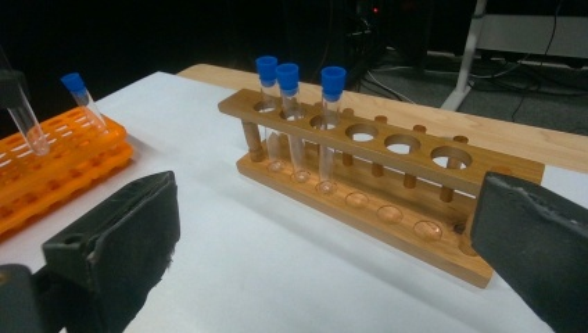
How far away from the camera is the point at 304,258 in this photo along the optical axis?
238mm

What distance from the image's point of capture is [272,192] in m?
0.301

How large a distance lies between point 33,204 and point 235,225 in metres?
0.211

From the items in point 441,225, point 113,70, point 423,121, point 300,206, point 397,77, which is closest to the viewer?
point 441,225

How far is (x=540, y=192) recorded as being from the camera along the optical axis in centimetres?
6.9

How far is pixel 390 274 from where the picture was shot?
8.62 inches

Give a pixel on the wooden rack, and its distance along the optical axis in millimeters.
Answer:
(375, 181), 273 millimeters

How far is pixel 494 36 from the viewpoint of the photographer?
1357 mm

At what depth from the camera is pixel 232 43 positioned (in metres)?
1.536

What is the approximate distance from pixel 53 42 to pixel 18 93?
0.855 m

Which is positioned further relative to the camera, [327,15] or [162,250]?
[327,15]

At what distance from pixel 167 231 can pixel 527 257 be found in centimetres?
8.7

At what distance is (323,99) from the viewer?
8.26 inches

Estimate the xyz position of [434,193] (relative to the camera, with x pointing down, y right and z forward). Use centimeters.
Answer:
(2.3, 11.9, 25.2)

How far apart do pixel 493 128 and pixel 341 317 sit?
304mm

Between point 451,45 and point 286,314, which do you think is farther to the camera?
point 451,45

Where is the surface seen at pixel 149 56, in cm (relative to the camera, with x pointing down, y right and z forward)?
(-44.1, -58.0, 120.4)

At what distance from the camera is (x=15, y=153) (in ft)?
1.090
